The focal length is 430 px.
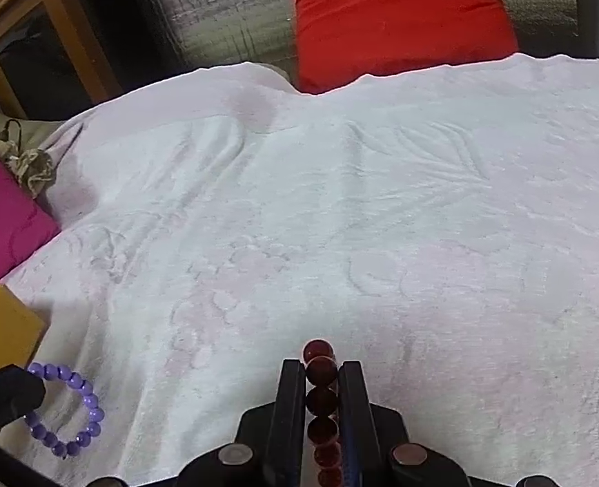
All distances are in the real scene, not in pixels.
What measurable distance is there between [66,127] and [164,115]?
11.53 inches

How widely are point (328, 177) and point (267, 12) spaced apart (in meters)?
0.71

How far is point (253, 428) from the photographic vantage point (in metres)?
0.09

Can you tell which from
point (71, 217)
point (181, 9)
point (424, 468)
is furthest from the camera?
point (181, 9)

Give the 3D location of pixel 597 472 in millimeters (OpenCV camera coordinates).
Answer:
(136, 104, 137)

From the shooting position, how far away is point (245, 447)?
0.08 metres

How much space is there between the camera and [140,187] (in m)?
0.58

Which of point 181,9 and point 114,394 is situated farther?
point 181,9

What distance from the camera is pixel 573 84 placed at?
409 millimetres

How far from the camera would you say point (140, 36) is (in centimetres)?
95.8

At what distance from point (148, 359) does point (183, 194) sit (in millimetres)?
241

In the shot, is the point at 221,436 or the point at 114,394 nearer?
the point at 221,436

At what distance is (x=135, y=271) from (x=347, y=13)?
58.6cm

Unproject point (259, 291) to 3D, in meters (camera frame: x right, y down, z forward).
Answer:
(-0.028, 0.034, 0.301)

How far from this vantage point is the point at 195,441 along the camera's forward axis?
0.23 metres

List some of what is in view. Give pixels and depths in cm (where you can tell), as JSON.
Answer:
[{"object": "purple bracelet", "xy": [71, 410]}, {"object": "bedspread", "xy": [516, 258], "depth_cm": 24.7}, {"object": "red bracelet", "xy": [323, 410]}]

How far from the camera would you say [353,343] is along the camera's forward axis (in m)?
0.24

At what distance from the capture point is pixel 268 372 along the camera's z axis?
0.25 meters
